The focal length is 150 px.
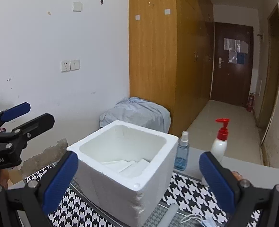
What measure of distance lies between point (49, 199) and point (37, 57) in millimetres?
1125

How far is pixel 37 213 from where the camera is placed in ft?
0.140

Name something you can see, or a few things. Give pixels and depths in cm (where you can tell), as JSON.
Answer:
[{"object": "pale flat strip", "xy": [166, 222], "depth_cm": 25.8}, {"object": "tabletop", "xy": [265, 172]}, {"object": "houndstooth mat", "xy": [80, 222], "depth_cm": 25.4}]

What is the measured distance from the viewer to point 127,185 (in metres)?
0.195

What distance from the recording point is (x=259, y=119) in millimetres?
2045

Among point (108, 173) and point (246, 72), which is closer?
point (108, 173)

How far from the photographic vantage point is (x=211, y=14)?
2.567 metres

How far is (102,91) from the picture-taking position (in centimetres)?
143.2

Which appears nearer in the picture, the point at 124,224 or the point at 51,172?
the point at 51,172

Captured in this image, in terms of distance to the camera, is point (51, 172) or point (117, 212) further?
point (117, 212)

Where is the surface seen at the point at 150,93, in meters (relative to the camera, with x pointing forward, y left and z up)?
(1.617, -0.121, 0.223)

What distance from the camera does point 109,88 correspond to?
1494 millimetres

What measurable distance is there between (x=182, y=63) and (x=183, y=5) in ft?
2.198

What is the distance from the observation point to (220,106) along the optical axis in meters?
3.066

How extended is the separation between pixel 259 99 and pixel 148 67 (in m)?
2.489

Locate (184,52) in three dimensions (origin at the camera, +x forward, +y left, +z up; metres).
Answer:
(1.428, -0.484, 0.656)

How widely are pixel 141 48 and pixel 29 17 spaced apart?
1170 millimetres

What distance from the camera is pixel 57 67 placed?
3.210 feet
